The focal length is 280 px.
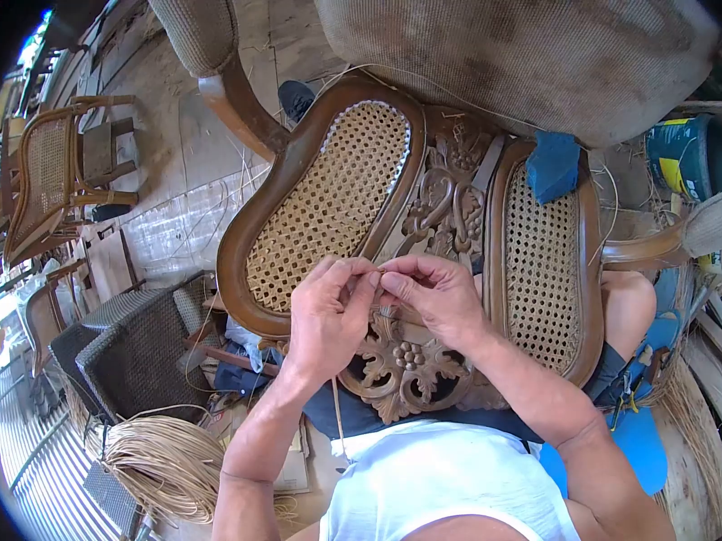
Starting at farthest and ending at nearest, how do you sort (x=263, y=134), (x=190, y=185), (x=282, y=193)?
(x=190, y=185)
(x=282, y=193)
(x=263, y=134)

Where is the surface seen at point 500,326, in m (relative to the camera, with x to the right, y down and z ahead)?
(0.210, 0.084, 0.376)

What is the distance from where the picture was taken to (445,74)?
327mm

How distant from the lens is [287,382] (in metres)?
0.258

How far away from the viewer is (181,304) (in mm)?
1038

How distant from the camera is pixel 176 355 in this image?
770 mm

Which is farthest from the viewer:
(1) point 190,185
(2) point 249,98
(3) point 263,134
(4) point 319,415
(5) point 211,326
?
(5) point 211,326

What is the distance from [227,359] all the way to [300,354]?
0.678 metres

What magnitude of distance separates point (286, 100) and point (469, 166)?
524 mm

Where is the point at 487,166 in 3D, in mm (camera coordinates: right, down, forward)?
(207, -177, 406)

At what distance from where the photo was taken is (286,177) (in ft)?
1.185

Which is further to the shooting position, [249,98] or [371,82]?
[371,82]

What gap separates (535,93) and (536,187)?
148mm

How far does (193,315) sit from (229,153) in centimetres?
71.9

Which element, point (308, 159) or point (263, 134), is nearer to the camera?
point (263, 134)

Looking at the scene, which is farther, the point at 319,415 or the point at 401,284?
the point at 319,415

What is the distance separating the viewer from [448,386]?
43.4cm

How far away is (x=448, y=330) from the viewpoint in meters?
0.261

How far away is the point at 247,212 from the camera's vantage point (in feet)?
1.132

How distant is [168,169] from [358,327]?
1033 millimetres

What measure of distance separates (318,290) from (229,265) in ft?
0.548

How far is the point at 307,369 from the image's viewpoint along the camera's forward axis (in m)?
0.249

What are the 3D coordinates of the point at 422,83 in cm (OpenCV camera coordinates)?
(9.3, -30.3, 36.5)
